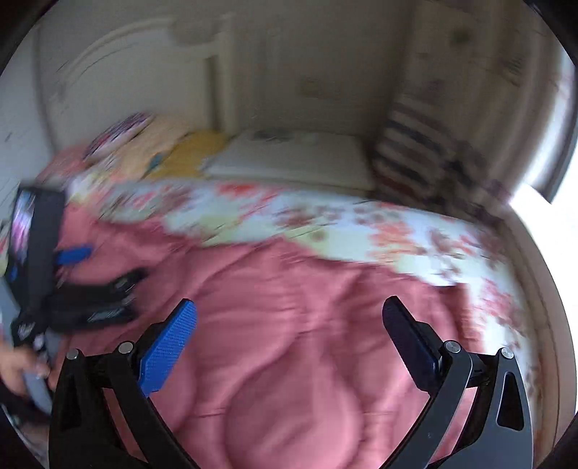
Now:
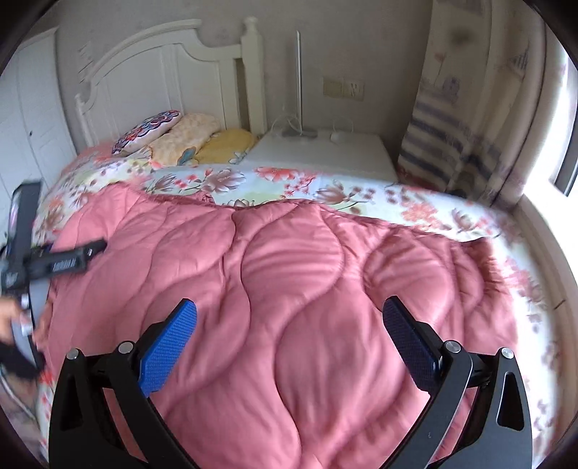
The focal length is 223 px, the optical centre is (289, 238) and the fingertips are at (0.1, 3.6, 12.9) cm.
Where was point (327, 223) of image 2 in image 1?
[285, 272]
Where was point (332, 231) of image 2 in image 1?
[291, 280]
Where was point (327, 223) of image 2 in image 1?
[285, 271]
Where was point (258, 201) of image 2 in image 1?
[214, 225]
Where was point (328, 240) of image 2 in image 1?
[286, 293]
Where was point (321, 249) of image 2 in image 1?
[277, 304]
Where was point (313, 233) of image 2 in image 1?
[268, 286]
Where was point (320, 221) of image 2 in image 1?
[277, 271]
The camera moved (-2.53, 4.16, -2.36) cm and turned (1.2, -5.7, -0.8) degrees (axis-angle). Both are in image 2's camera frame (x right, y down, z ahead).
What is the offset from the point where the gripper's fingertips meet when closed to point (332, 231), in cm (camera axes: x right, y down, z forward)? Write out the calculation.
In image 1: (291, 280)
Lens distortion: small
With the camera's turn undone = (291, 280) rotated by (-1.2, 5.7, 0.8) degrees = (313, 285)
Disparity in y = 285 - 231 = 54 px
Pixels from centre = 285 - 238 = 47 px
Depth = (focal length * move down - pixels from centre * move ahead) / disparity = (223 * 4.16 - 47 * (-2.36)) / 54 = (927.68 - (-110.92)) / 54 = 1038.6 / 54 = 19.2 cm
Right of the camera = (x - centre x) * depth / focal length = (332 - 289) * 19.2 / 223 = 3.7 cm
Down from the camera = (y - centre y) * depth / focal length = (231 - 238) * 19.2 / 223 = -0.6 cm
From the fingertips = (right, down, depth) - fingertips = (3.7, -0.6, 19.2) - (0.1, 3.6, 12.9) = (3.6, -4.2, 6.3) cm
Between the fingers? no
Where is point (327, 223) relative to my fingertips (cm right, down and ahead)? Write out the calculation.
In image 1: (285, 271)
Lens distortion: small
With the camera's turn undone = (285, 271) rotated by (-1.2, 5.7, 0.8) degrees = (307, 276)
Disparity in y = 276 - 223 = 53 px
Pixels from centre = 276 - 238 = 38 px
Depth = (focal length * move down - pixels from centre * move ahead) / disparity = (223 * 4.16 - 38 * (-2.36)) / 53 = (927.68 - (-89.68)) / 53 = 1017.36 / 53 = 19.2 cm
Right of the camera = (x - centre x) * depth / focal length = (327 - 289) * 19.2 / 223 = 3.3 cm
Down from the camera = (y - centre y) * depth / focal length = (223 - 238) * 19.2 / 223 = -1.3 cm
From the fingertips = (right, down, depth) - fingertips = (3.3, -1.3, 19.2) - (0.1, 3.6, 12.9) = (3.2, -4.9, 6.3) cm
Between the fingers? no
